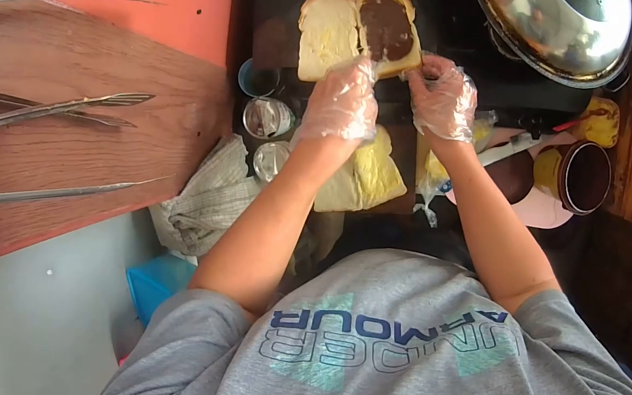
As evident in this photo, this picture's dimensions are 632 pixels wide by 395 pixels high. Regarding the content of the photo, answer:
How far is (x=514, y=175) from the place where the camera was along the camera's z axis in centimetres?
56.8

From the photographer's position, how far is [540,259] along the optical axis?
0.339 metres

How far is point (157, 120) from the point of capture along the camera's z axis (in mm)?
392

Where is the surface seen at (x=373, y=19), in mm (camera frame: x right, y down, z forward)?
(84, -268, 446)

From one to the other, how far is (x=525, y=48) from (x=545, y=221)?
0.409 meters

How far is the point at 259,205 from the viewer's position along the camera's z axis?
0.368m

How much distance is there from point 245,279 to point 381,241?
29.4cm

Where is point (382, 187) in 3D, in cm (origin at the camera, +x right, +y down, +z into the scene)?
(12.8, -2.0, 63.4)

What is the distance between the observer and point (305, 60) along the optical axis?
0.471 m

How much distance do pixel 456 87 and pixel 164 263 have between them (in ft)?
1.817

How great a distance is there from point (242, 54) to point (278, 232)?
38.9cm

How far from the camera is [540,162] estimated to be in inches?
20.97

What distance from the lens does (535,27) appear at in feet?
1.133

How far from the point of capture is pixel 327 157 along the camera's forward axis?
1.158ft

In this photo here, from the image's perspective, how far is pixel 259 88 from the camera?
0.658 metres

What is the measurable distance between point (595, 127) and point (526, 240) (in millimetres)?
406

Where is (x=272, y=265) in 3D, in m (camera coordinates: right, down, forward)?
(-0.051, 0.080, 0.383)

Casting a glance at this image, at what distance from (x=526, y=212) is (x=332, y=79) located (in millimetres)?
494
